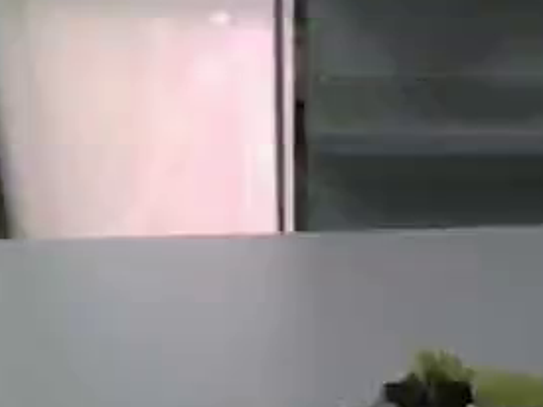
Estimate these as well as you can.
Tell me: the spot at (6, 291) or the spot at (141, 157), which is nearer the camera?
Looks like the spot at (6, 291).
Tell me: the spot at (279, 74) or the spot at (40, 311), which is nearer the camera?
Looks like the spot at (40, 311).
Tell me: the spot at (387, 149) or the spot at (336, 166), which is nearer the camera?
Looks like the spot at (387, 149).
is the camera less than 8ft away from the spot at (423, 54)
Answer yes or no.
Yes
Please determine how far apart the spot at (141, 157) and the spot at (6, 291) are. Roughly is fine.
~4ft
